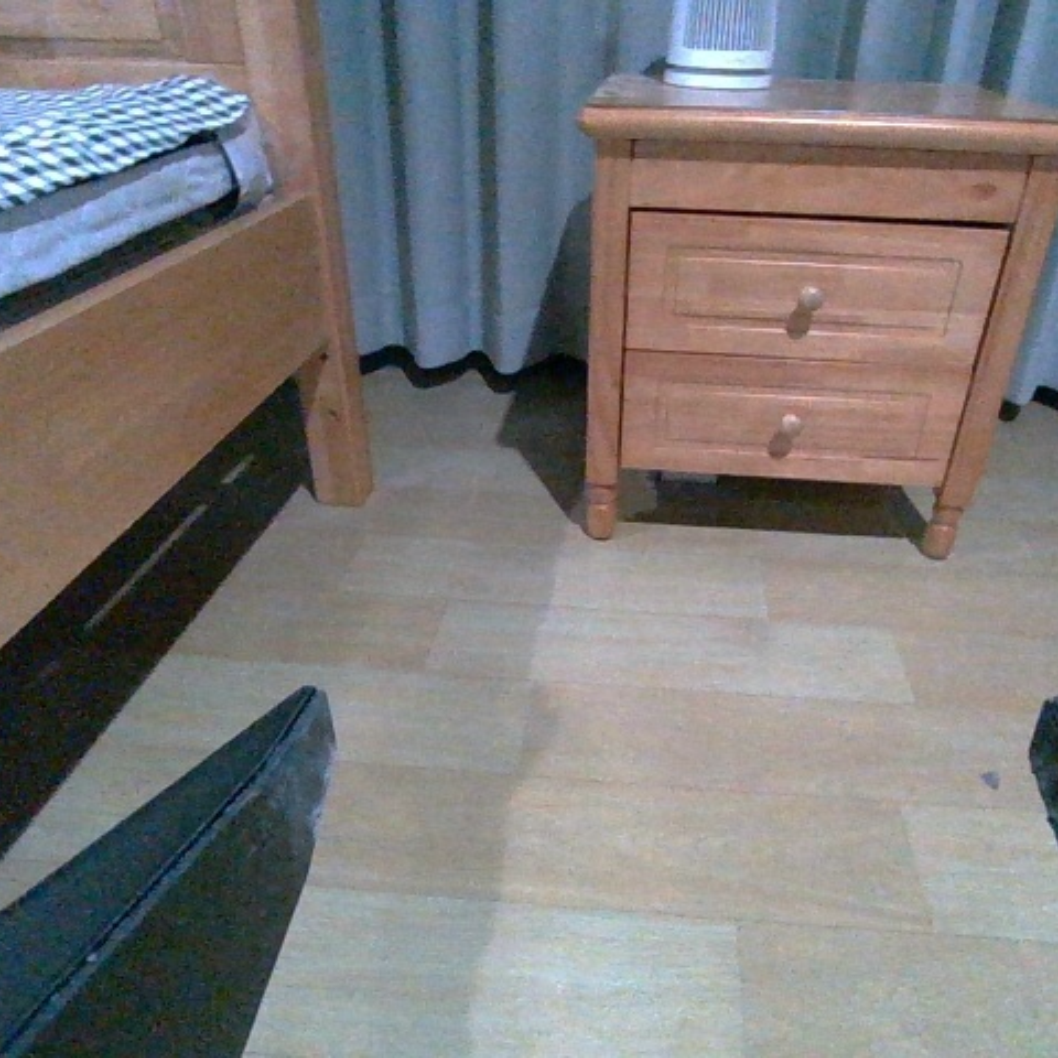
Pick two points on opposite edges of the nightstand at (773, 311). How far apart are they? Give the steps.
Real span ≈ 43.0 cm
Edges: (592, 302), (1024, 325)
Span in the image = √((1024 − 592)² + (325 − 302)²) = 433 px
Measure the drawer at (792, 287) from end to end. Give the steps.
Real span ≈ 36.1 cm
Edges: (628, 279), (991, 298)
Span in the image = √((991 − 628)² + (298 − 279)²) = 363 px
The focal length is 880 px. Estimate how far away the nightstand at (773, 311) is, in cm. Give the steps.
Depth = focal length × real span ÷ span in the image = 880 × 43.0 ÷ 433 = 87.4 cm
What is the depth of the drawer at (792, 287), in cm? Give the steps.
Depth = focal length × real span ÷ span in the image = 880 × 36.1 ÷ 363 = 87.5 cm
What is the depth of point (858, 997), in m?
0.583
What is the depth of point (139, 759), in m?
0.731
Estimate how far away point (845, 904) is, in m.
0.642
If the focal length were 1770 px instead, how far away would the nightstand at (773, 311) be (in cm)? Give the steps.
Depth = focal length × real span ÷ span in the image = 1770 × 43.0 ÷ 433 = 175.8 cm
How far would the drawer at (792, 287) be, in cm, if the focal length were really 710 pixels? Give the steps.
Depth = focal length × real span ÷ span in the image = 710 × 36.1 ÷ 363 = 70.6 cm
